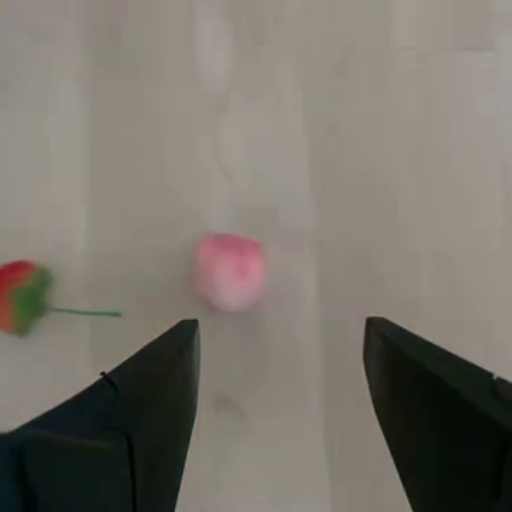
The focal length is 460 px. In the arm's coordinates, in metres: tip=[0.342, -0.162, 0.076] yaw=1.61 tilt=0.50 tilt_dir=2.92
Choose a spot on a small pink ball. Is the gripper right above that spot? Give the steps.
Small pink ball: at (229, 253)
Spot straight below the gripper: (232, 328)
Error right in the picture ≈ -0.004 m
Error up in the picture ≈ 0.028 m
Picture right, in the arm's axes = (cos(yaw), sin(yaw)) = (cos(1.61), sin(1.61)) = (-0.039, 0.999)
Picture up, in the arm's axes = (-sin(yaw), cos(yaw)) = (-0.999, -0.039)
Move = error right × picture right + error up × picture up = -0.004 × (-0.039, 0.999) + 0.028 × (-0.999, -0.039) = (-0.028, -0.005) m
New position = tip + move = (0.342, -0.162) + (-0.028, -0.005) = (0.314, -0.167) m
Distance to move = √((-0.028)² + (-0.005)²) = 0.028 m
Lined up (within 0.02 m)? 0.028 ≥ 0.02, so no
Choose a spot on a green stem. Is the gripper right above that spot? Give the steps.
Green stem: at (59, 310)
Spot straight below the gripper: (232, 328)
Error right in the picture ≈ -0.069 m
Error up in the picture ≈ 0.008 m
Picture right, in the arm's axes = (cos(yaw), sin(yaw)) = (cos(1.61), sin(1.61)) = (-0.039, 0.999)
Picture up, in the arm's axes = (-sin(yaw), cos(yaw)) = (-0.999, -0.039)
Move = error right × picture right + error up × picture up = -0.069 × (-0.039, 0.999) + 0.008 × (-0.999, -0.039) = (-0.005, -0.069) m
New position = tip + move = (0.342, -0.162) + (-0.005, -0.069) = (0.337, -0.231) m
Distance to move = √((-0.005)² + (-0.069)²) = 0.069 m
Lined up (within 0.02 m)? 0.069 ≥ 0.02, so no
